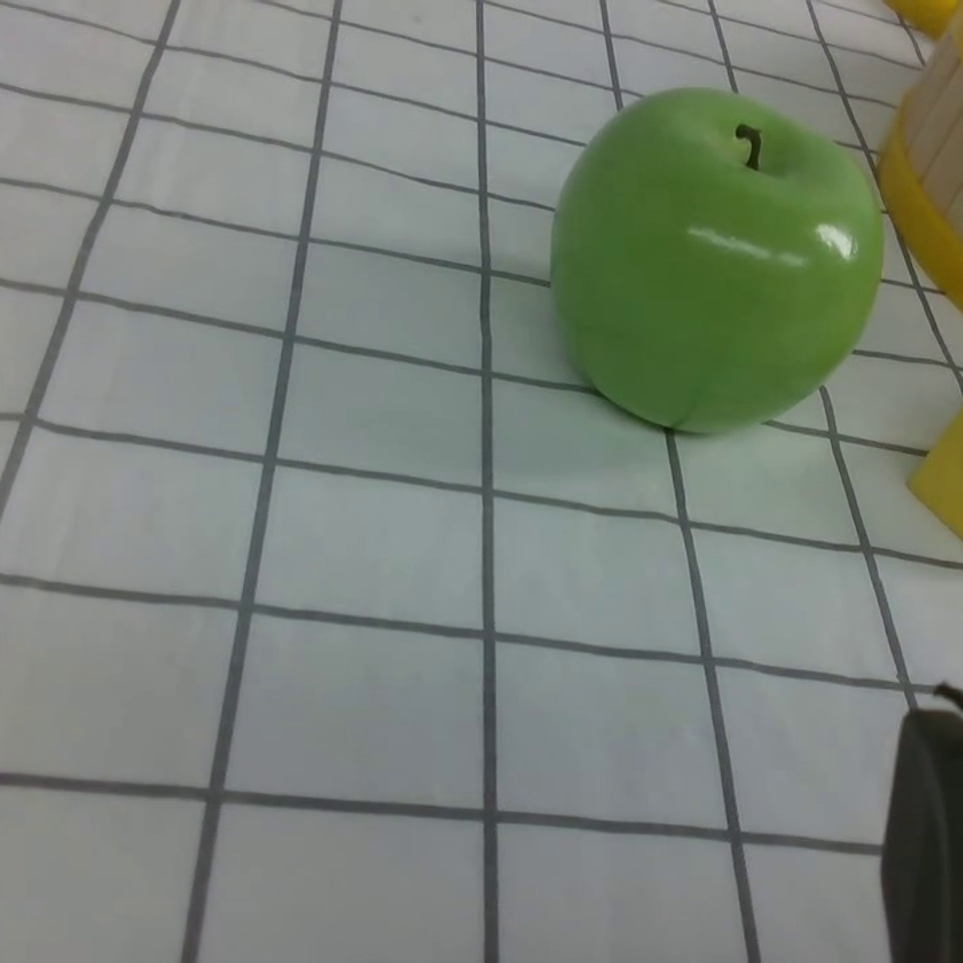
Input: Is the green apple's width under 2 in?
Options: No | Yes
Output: No
